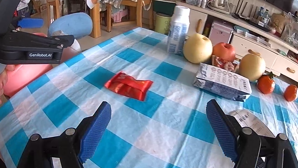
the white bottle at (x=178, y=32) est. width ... 4.9 cm
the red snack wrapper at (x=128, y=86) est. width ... 4.0 cm
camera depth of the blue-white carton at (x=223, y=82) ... 27.5 cm
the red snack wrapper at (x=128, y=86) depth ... 24.6 cm
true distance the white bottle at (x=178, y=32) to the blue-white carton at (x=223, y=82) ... 17.4 cm
